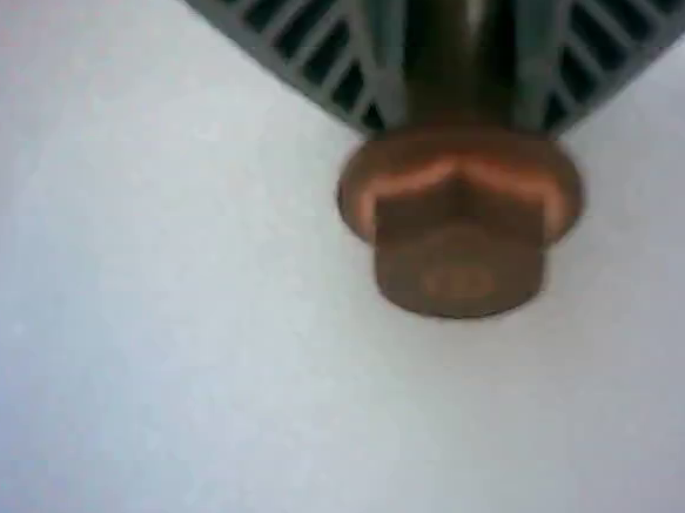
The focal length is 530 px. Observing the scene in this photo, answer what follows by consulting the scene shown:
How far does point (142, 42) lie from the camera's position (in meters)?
0.13

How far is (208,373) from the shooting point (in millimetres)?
153

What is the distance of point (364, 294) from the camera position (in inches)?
5.76

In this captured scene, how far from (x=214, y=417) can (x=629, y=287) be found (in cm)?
12.3

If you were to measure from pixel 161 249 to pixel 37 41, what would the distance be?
5.8cm

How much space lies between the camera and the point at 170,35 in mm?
128

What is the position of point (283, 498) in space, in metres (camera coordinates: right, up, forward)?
(-0.018, -0.075, 0.165)

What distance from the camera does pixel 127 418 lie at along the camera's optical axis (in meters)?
0.16

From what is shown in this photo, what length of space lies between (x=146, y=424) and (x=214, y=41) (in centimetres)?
11.0

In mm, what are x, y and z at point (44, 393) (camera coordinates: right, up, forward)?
(-87, -40, 154)

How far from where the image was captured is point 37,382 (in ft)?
0.50

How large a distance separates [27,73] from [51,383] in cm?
8.6

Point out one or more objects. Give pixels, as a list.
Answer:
- copper-brown bolt (459, 223)

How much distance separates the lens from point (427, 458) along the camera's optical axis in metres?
0.16

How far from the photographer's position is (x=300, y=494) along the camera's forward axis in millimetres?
165
